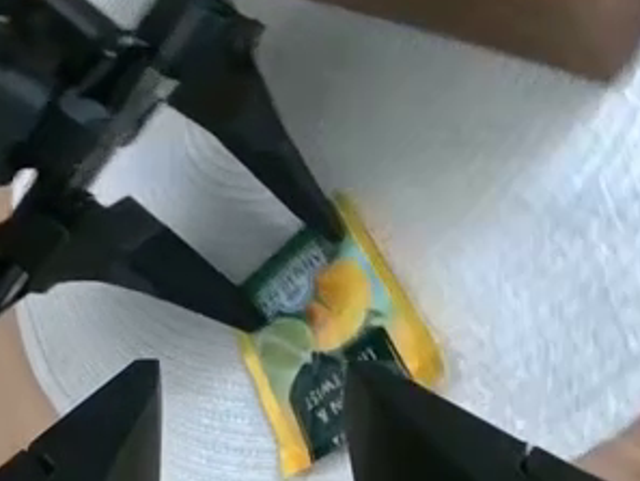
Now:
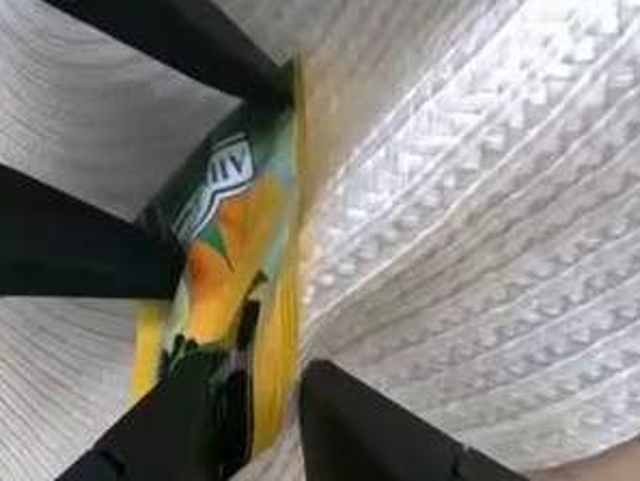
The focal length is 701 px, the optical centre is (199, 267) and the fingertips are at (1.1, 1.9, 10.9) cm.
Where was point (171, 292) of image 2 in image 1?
[257, 326]
